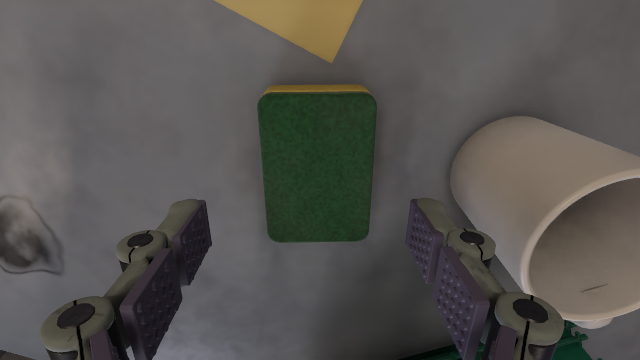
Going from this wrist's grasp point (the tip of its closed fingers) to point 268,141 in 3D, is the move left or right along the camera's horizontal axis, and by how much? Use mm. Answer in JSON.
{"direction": "left", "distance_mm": 24}

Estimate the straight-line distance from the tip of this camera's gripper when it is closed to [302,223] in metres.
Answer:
0.074

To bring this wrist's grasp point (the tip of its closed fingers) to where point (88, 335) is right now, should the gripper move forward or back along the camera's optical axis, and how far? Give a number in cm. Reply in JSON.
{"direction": "back", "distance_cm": 6.0}

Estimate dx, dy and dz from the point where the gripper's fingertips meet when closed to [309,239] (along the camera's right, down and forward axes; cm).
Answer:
(-0.2, 1.6, 7.8)

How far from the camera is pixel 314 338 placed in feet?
0.979

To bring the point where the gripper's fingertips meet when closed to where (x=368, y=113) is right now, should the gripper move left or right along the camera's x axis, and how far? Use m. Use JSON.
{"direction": "right", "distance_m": 0.031}

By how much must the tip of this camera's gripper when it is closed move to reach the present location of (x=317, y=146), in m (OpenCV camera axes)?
(0.003, -0.041, 0.052)

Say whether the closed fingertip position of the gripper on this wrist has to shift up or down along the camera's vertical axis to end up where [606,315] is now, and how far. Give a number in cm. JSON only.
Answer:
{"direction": "down", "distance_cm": 4.3}

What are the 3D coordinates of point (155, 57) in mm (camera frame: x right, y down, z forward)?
(-97, -72, 200)

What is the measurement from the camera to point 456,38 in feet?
0.650

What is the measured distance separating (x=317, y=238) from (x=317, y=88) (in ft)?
0.303

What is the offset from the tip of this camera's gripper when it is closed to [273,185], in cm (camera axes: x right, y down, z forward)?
(-2.3, -1.8, 6.2)

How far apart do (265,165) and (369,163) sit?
0.196 feet

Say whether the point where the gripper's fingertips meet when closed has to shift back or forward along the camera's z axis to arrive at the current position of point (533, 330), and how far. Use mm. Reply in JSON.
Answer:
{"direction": "back", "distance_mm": 59}

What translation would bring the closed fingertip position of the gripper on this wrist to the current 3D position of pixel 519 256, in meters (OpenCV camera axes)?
(0.092, 0.012, 0.011)

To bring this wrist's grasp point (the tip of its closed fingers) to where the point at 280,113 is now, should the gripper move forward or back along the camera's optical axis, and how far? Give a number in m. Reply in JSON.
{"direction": "forward", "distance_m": 0.044}

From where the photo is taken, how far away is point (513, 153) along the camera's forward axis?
0.582ft

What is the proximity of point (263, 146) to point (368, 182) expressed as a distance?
0.064 m

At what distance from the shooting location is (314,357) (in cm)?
30.8

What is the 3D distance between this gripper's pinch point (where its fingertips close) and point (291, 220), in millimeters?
74
